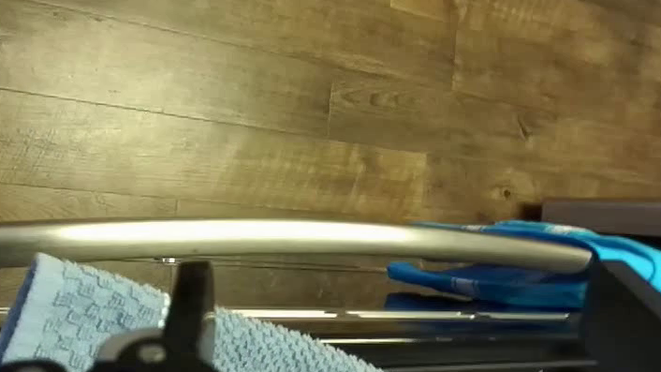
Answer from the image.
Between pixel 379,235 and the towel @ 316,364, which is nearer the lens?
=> the towel @ 316,364
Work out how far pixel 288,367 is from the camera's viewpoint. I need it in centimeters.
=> 32cm
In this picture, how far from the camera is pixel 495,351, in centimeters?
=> 44cm
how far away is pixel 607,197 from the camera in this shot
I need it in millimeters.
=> 1969mm
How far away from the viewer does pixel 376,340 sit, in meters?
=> 0.40m
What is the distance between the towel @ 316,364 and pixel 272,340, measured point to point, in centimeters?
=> 3cm
